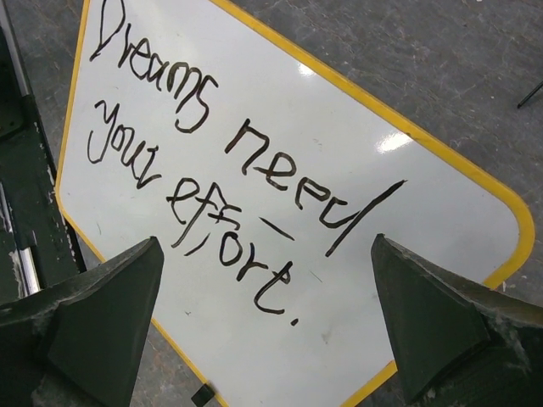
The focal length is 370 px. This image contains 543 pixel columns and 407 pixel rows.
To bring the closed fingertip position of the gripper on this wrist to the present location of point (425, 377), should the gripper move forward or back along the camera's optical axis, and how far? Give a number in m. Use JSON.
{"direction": "back", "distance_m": 0.051}

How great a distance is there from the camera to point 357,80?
1.400 feet

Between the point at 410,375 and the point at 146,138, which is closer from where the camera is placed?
the point at 410,375

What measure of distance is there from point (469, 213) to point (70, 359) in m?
0.171

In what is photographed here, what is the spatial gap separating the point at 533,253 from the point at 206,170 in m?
0.312

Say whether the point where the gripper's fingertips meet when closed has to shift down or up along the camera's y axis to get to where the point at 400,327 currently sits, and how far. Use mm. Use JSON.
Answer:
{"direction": "down", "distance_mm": 23}

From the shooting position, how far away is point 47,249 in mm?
414

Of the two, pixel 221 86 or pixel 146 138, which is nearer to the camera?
pixel 221 86

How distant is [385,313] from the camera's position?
0.132 meters

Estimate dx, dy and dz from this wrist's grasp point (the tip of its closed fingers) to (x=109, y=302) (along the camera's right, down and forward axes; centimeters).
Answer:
(-4.2, 0.9, -5.1)

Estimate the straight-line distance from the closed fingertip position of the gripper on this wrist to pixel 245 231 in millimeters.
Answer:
111

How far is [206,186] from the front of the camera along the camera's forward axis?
267mm

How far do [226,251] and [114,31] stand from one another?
0.630ft

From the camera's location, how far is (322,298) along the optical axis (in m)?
0.238

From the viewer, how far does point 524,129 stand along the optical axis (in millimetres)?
380

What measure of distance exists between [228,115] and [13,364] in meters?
0.198

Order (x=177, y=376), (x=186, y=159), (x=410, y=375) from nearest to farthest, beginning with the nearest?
(x=410, y=375) < (x=186, y=159) < (x=177, y=376)

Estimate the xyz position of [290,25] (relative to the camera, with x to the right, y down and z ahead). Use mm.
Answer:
(24, -225, 464)

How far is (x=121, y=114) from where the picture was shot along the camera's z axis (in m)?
0.302

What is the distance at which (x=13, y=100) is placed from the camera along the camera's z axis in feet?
1.559

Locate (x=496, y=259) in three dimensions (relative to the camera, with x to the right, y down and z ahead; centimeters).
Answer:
(10.5, 2.6, 17.0)

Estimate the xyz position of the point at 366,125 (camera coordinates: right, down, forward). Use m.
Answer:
(0.050, -0.041, 0.192)

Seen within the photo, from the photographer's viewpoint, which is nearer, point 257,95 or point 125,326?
point 125,326

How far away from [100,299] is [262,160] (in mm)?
155

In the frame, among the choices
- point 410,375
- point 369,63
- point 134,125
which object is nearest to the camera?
point 410,375

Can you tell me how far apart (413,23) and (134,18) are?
1.084 ft

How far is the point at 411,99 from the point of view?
410 mm
